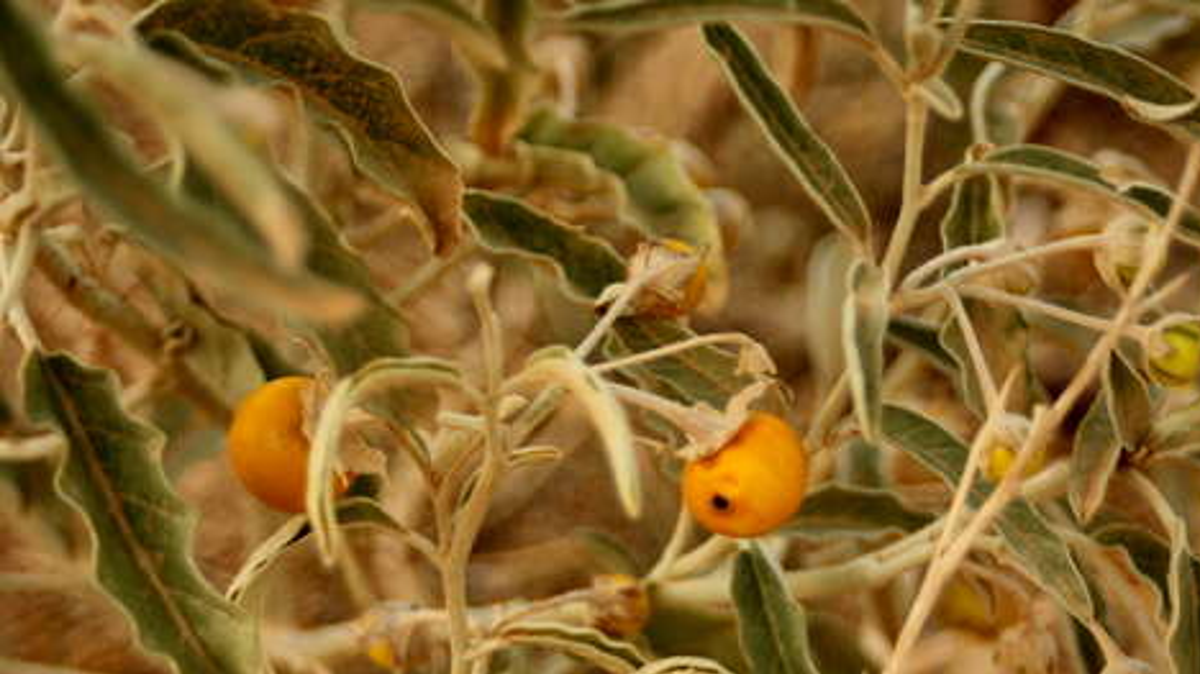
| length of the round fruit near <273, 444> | 12 millimetres |
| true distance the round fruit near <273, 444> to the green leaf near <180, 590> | 16 millimetres |
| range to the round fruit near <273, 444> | 232 millimetres |
